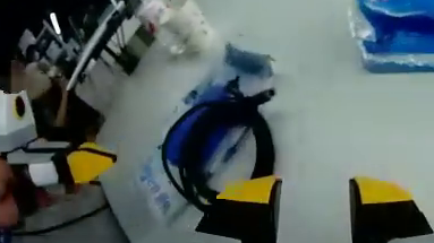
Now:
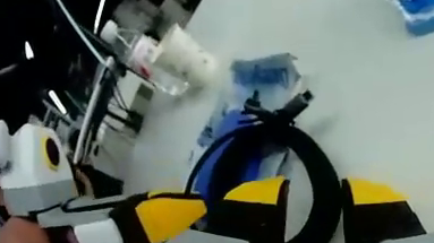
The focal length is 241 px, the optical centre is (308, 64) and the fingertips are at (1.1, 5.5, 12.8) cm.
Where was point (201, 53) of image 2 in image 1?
[203, 25]
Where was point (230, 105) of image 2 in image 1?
[216, 79]
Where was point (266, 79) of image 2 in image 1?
[248, 69]
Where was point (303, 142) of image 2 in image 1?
[260, 126]
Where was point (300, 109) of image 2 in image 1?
[264, 100]
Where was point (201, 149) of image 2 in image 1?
[185, 106]
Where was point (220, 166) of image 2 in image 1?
[196, 126]
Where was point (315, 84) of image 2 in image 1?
[282, 84]
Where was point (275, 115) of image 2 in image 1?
[246, 100]
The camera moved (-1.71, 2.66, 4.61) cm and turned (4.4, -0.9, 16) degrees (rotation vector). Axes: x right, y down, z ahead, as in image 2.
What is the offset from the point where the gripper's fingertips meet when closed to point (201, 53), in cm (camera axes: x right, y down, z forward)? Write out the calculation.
Same point in image 1: (203, 25)
Lens distortion: noticeable, but triangulation still works here
With the camera's turn undone = (203, 25) rotated by (-4.4, 0.9, -16) degrees = (204, 73)
Disparity in y = 73 − 53 = 20 px
Pixels from centre = 73 − 64 = 9 px
Depth = (focal length × move down − pixels from centre × move ahead) / disparity = (241 × 2.66 − 9 × 4.61) / 20 = (641.06 − 41.49) / 20 = 599.57 / 20 = 30.0 cm
Right of the camera ≈ -14.3 cm
Down from the camera ≈ -1.4 cm
Offset = (right, down, depth) − fingertips = (-14.3, -1.4, 30.0) − (1.1, 5.5, 12.8) = (-15.4, -6.9, 17.2) cm
Between the fingers? no
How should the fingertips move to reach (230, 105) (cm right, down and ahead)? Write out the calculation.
Same point in image 1: (216, 79)
Lens distortion: small
With the camera's turn undone = (216, 79) rotated by (-4.4, 0.9, -16) degrees = (230, 122)
Disparity in y = 122 − 105 = 17 px
Pixels from centre = 122 − 64 = 58 px
Depth = (focal length × move down − pixels from centre × move ahead) / disparity = (241 × 2.66 − 58 × 4.61) / 17 = (641.06 − 267.38) / 17 = 373.68 / 17 = 22.0 cm
Right of the camera ≈ -7.4 cm
Down from the camera ≈ 4.0 cm
Offset = (right, down, depth) − fingertips = (-7.4, 4.0, 22.0) − (1.1, 5.5, 12.8) = (-8.5, -1.5, 9.2) cm
Between the fingers? no
